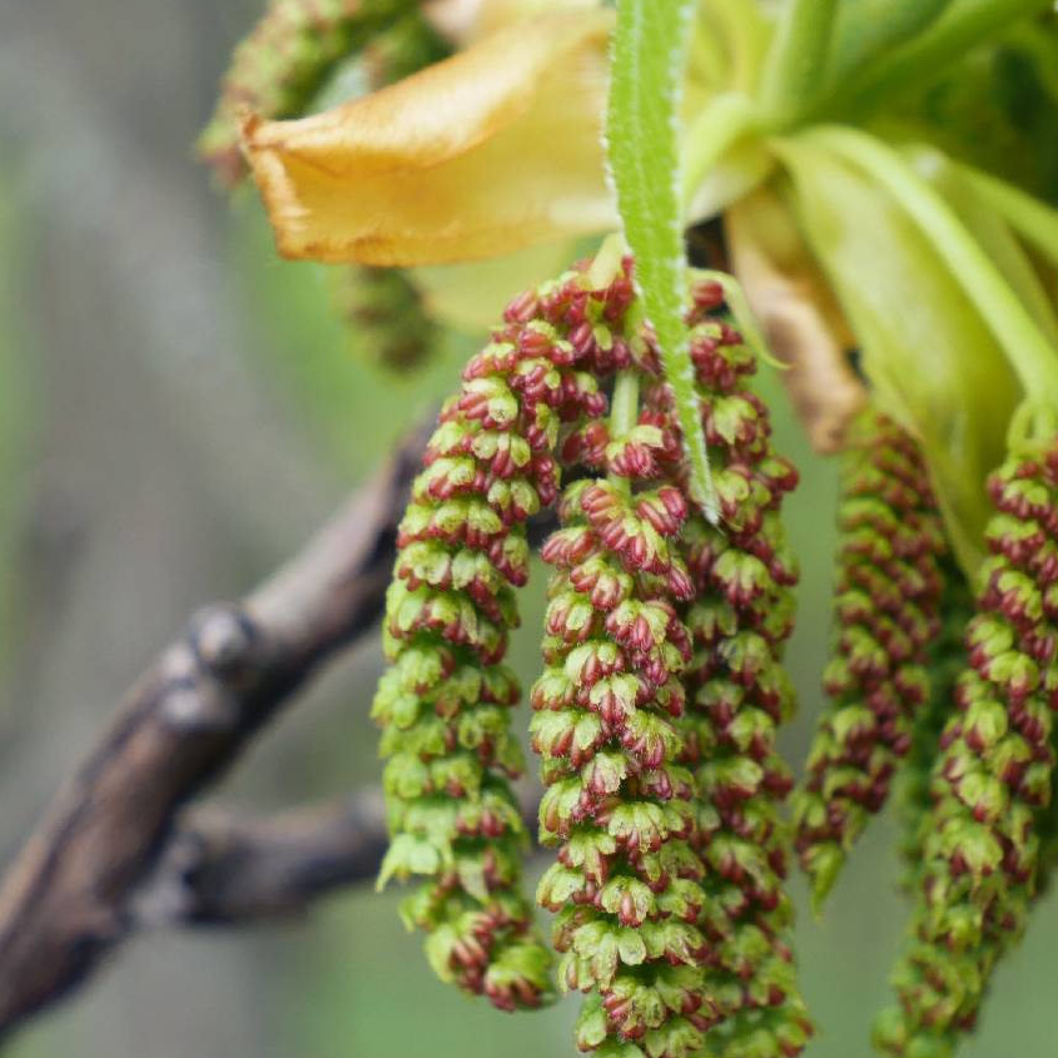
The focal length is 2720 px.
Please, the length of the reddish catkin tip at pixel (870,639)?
1.0 inches

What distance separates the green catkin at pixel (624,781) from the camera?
5.0 inches

